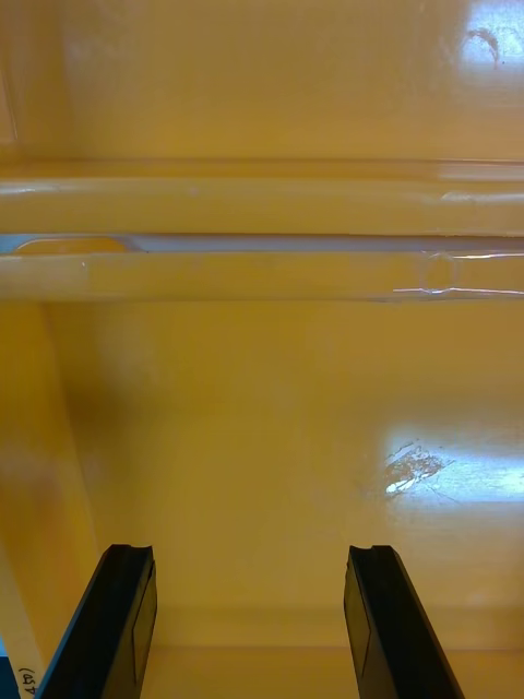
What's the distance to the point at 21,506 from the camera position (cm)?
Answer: 18.8 centimetres
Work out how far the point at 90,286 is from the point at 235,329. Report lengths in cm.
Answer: 8.7 centimetres
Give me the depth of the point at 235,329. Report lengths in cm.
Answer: 20.4 centimetres
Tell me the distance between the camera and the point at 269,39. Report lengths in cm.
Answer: 15.8 centimetres
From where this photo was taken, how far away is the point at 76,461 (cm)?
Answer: 23.5 centimetres
